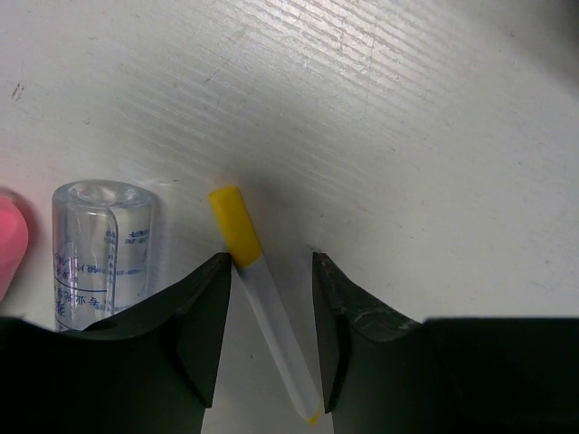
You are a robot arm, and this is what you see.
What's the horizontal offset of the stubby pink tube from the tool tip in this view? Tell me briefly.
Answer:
About 9.4 cm to the left, I think.
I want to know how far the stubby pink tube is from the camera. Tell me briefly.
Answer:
Maybe 13.3 cm.
